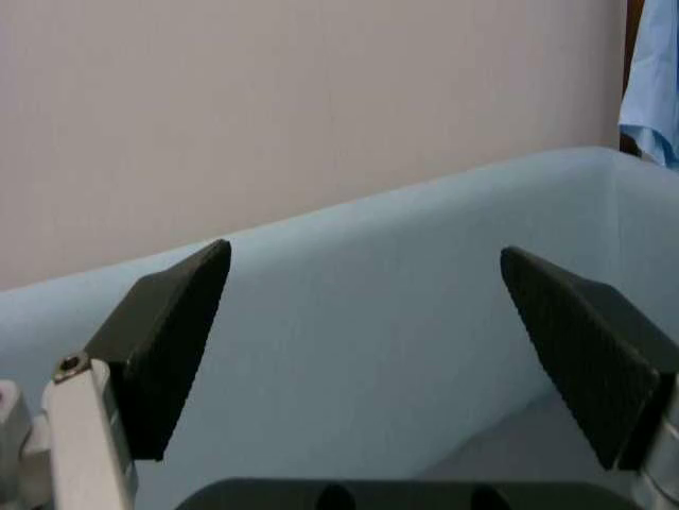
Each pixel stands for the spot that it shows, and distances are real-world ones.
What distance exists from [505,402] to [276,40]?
684mm

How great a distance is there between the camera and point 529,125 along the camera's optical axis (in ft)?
2.732

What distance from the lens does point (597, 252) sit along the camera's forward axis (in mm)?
746

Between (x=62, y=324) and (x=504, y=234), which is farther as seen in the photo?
(x=504, y=234)

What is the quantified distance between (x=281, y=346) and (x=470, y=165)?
0.539 meters

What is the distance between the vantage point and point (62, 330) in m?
0.418

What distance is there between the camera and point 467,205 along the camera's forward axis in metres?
0.626

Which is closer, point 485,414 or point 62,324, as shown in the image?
point 62,324

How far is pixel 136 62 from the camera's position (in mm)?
522

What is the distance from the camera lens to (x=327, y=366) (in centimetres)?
56.1

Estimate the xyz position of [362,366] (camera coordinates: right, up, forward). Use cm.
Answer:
(4.3, -13.9, 58.5)

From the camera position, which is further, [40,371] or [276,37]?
[276,37]

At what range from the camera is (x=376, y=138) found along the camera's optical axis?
0.692 metres

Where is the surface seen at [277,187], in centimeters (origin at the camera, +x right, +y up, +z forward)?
(-10.9, 9.5, 63.1)

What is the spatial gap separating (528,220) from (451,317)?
0.716ft

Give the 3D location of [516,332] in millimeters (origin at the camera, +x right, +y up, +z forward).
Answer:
(366, -115, 699)

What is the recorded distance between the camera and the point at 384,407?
609 millimetres

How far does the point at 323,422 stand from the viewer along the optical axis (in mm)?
570

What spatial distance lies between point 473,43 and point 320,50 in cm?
35.5

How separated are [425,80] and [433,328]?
385mm

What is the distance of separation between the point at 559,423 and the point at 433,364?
25.7 centimetres
